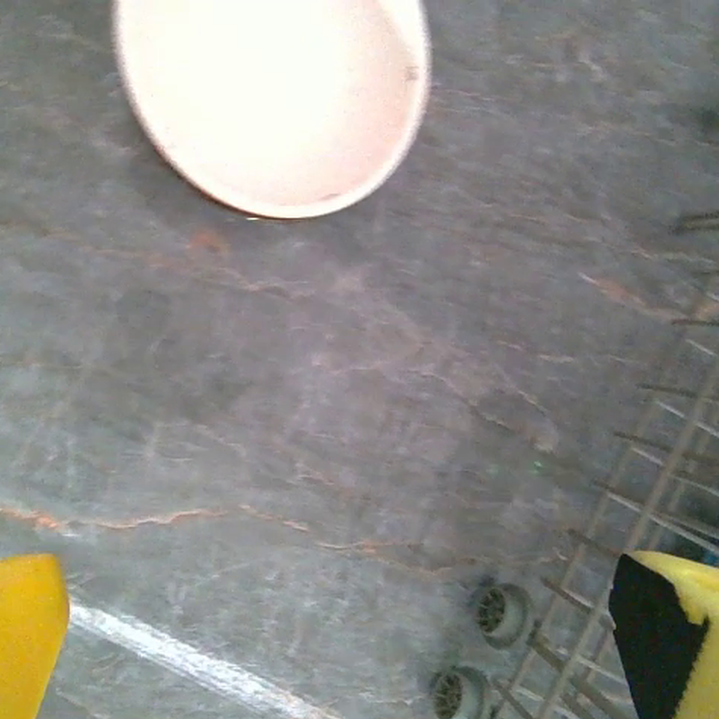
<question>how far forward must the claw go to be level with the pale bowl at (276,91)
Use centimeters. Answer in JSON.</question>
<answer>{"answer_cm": 20.5}</answer>
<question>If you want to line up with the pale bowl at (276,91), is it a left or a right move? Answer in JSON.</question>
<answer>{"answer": "left"}</answer>
